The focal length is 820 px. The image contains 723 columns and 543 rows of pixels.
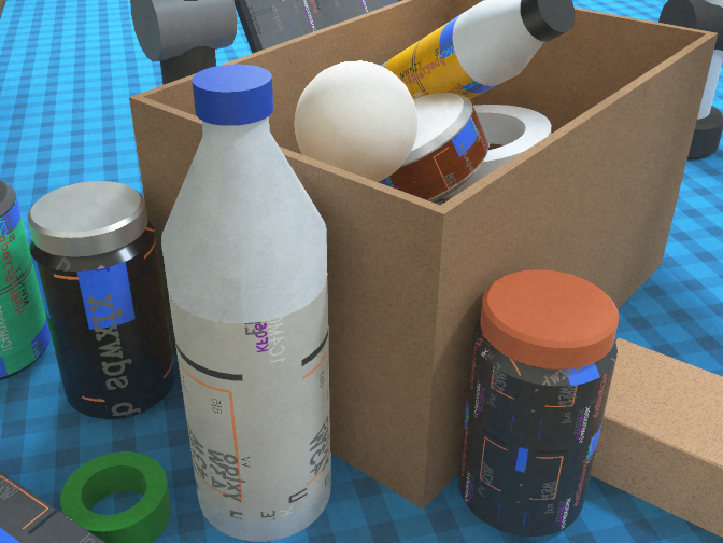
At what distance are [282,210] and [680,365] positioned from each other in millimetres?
251

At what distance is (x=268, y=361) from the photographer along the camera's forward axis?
0.339m

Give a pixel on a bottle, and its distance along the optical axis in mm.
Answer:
[481,46], 480 mm

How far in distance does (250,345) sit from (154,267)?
0.420 feet

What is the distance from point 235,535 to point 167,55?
0.332 m

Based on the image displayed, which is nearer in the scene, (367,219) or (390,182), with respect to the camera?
(367,219)

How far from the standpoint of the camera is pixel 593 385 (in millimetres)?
350

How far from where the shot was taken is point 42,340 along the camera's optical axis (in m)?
0.509

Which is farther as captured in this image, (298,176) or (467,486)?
(467,486)

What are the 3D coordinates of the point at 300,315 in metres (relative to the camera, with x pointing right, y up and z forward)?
(-0.025, -0.018, 0.336)

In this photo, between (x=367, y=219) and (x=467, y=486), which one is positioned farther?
(x=467, y=486)

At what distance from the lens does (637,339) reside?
21.11 inches

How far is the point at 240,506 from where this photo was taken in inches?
15.17

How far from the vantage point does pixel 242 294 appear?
12.54 inches

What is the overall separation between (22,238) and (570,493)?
1.096 ft

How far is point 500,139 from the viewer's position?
604 mm

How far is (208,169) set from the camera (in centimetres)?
31.2

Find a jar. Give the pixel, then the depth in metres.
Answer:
(102,297), 0.416 metres

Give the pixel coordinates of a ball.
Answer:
[357, 120]

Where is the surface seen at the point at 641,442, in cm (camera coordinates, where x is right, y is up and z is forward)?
(13.7, -8.3, 40.8)
